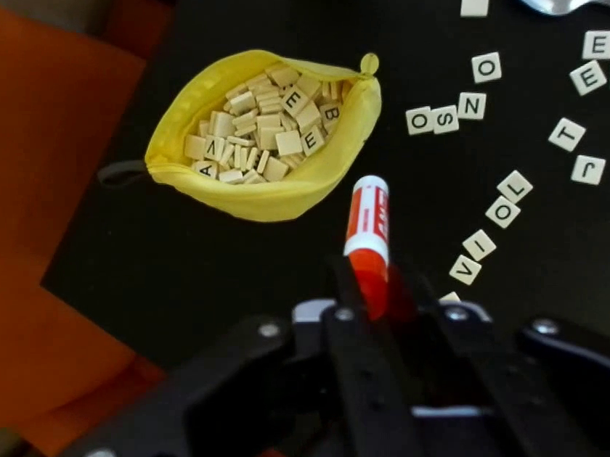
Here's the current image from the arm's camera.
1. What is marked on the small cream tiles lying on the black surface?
Black capital letters
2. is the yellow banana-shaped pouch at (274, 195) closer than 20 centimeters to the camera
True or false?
false
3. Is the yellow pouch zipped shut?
No, the pouch is open.
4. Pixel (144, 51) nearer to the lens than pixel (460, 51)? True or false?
false
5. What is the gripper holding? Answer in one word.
Marker
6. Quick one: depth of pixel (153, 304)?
49.6 centimeters
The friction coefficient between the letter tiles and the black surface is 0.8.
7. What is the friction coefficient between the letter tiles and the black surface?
The friction coefficient between the letter tiles and the black surface is 0.8.
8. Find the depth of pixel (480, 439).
9.1 centimeters
